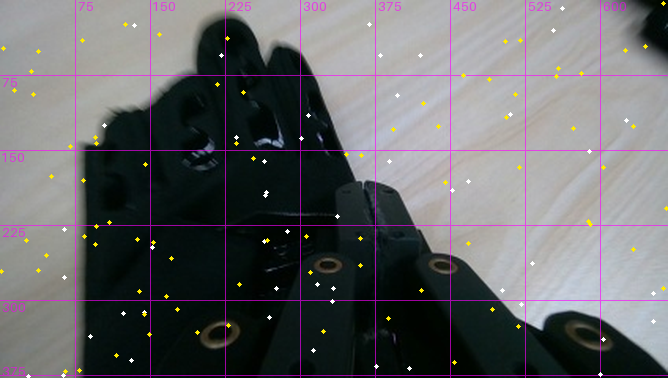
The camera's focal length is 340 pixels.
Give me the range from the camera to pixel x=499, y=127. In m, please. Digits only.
0.146
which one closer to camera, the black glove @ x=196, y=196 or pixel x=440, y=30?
black glove @ x=196, y=196
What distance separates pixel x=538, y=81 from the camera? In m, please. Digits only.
0.156
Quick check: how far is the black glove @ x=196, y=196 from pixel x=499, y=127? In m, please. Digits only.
0.125
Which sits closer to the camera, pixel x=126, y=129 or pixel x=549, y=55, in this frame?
pixel x=126, y=129
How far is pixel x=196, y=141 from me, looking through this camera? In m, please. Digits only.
0.101
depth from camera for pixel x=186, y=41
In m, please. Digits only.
0.167
